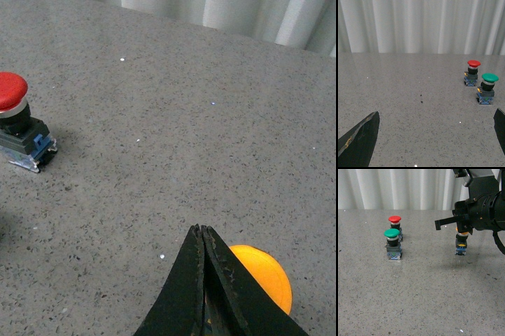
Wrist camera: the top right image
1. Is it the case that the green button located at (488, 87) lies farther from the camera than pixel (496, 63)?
No.
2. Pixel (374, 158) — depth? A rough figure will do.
23 cm.
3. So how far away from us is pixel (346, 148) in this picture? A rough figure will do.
6 cm.
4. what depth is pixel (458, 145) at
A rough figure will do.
25 cm.
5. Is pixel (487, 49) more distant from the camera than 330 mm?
Yes.
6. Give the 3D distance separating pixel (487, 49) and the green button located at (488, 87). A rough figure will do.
47 cm.
